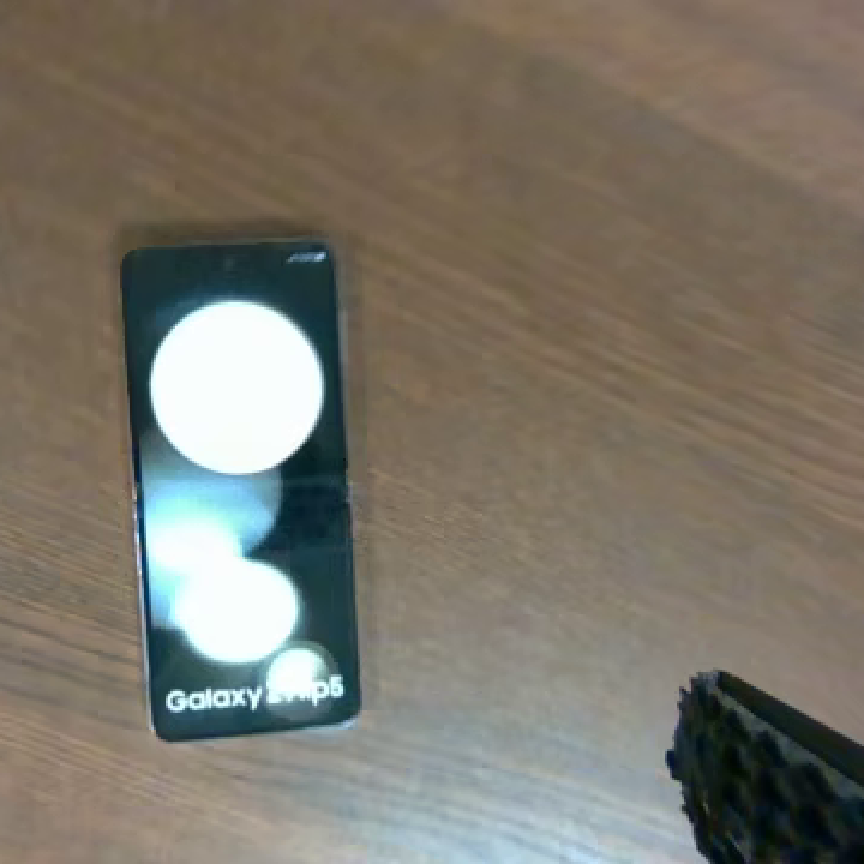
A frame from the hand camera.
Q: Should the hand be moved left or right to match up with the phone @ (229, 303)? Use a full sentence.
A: With respect to the fingers, the phone @ (229, 303) is located on the left.
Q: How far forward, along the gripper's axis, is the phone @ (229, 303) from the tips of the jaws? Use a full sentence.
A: The remaining forward travel before the fingers are even with the phone @ (229, 303) is 7.4 in.
